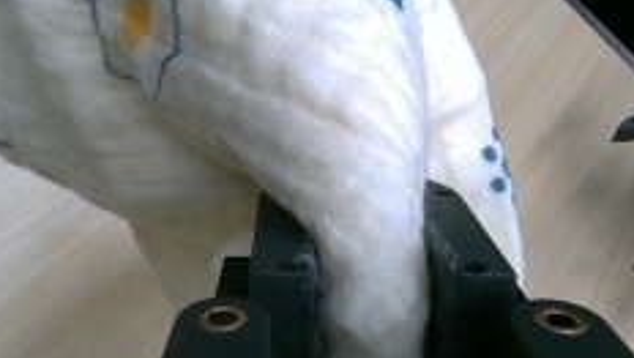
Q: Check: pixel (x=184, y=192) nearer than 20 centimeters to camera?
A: Yes.
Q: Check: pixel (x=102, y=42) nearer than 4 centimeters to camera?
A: No.
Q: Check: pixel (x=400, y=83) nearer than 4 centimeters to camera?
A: No.
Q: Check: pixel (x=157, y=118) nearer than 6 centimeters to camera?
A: No.
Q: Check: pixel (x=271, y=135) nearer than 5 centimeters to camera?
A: No.
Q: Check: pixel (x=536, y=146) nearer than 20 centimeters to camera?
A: No.
